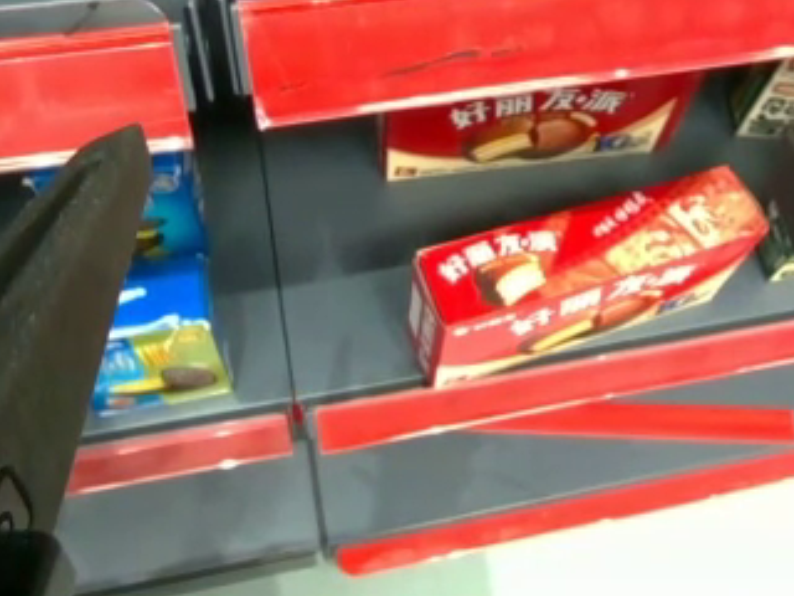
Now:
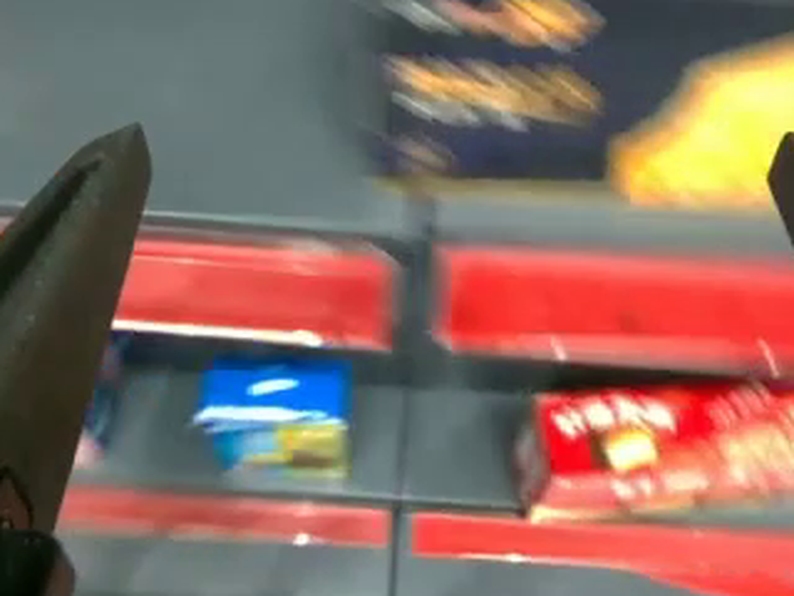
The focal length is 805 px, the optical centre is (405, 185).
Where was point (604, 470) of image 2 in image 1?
[496, 309]
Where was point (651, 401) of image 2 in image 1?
[533, 231]
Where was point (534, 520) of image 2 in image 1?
[440, 384]
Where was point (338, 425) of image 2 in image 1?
[199, 323]
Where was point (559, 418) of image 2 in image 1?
[443, 267]
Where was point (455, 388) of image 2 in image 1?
[333, 275]
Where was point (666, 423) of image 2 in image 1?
[548, 246]
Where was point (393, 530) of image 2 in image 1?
[296, 433]
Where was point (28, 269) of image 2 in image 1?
on the gripper
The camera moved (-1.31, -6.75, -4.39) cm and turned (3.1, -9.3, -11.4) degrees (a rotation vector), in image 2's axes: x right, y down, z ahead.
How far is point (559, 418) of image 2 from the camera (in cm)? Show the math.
In image 1: (443, 267)
Lens distortion: small
With the camera's turn undone = (443, 267) rotated by (-3.1, 9.3, 11.4) degrees = (554, 332)
Parallax in y = 332 - 418 = -86 px
Pixels from centre = 332 - 185 = 147 px
Depth = (focal length * move down - pixels from centre * move ahead) / parallax = (805 * (-6.75) - 147 * (-4.39)) / (-86) = (-5433.75 - (-645.33)) / (-86) = -4788.42 / (-86) = 55.7 cm
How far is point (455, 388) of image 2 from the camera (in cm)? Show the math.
In image 1: (333, 275)
Lens distortion: small
With the camera's turn undone = (333, 275) rotated by (-3.1, 9.3, 11.4) degrees = (442, 316)
Parallax in y = 316 - 388 = -72 px
Pixels from centre = 316 - 185 = 131 px
Depth = (focal length * move down - pixels from centre * move ahead) / parallax = (805 * (-6.75) - 131 * (-4.39)) / (-72) = (-5433.75 - (-575.09)) / (-72) = -4858.66 / (-72) = 67.5 cm
